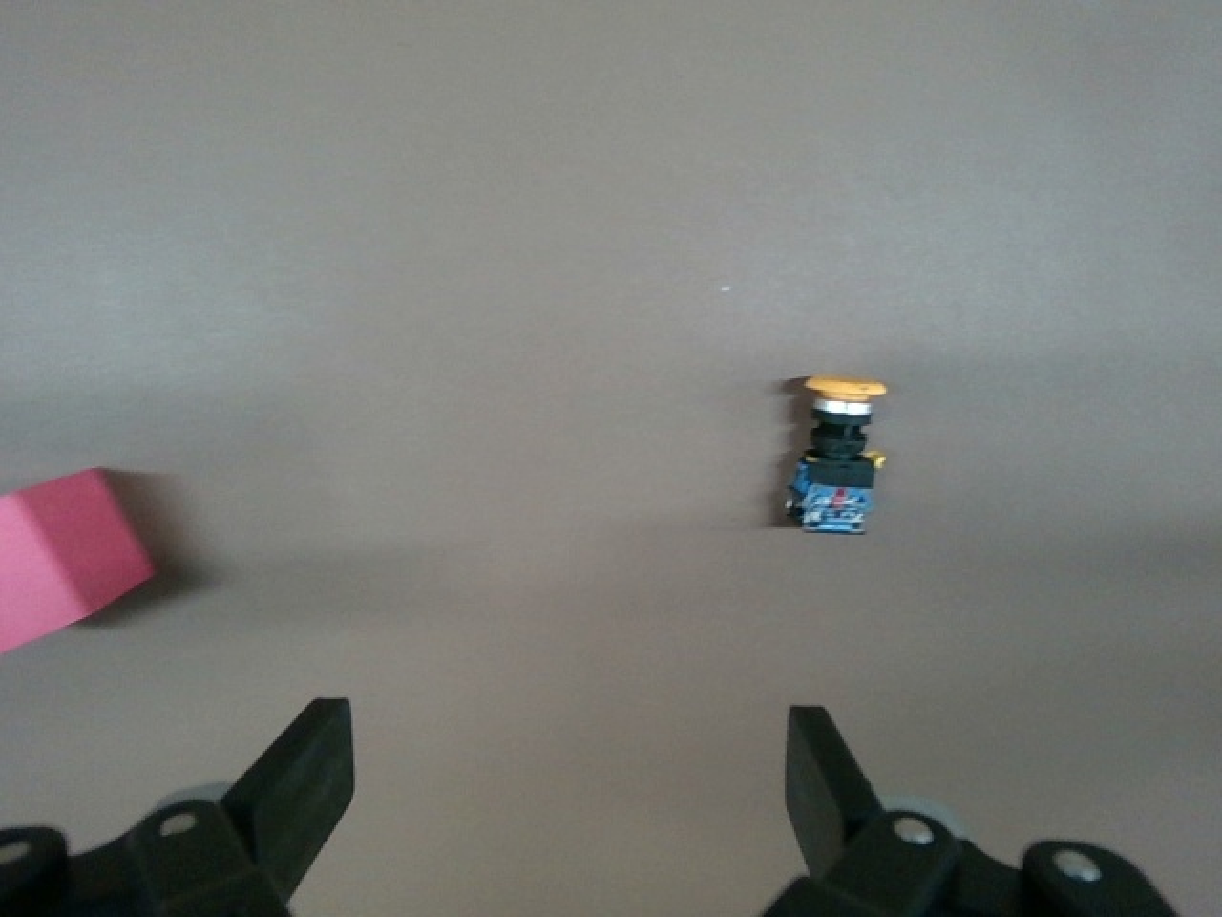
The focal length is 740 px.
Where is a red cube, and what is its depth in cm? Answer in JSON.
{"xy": [67, 558], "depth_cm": 30.8}
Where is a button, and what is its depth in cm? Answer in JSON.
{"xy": [835, 455], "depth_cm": 37.2}
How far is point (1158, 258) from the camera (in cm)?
40.2
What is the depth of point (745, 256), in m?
0.375
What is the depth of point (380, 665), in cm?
38.7
